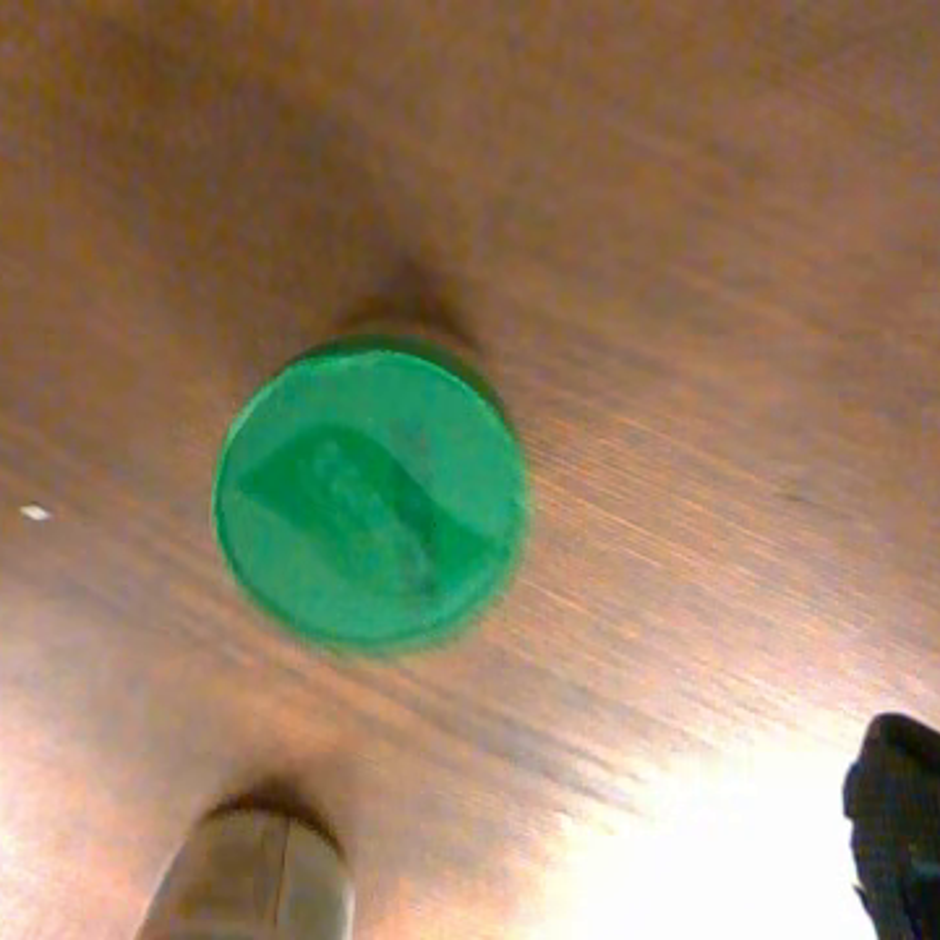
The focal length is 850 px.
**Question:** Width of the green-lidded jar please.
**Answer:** 6.6 cm

